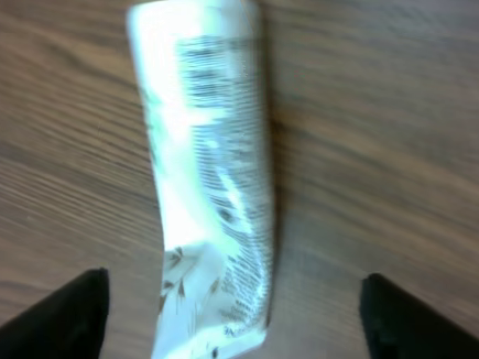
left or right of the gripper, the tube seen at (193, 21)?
Left
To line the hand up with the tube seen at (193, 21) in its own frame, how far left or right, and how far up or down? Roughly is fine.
Left by 2 cm; up by 6 cm
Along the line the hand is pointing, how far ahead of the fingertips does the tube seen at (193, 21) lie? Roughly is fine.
Roughly 7 cm
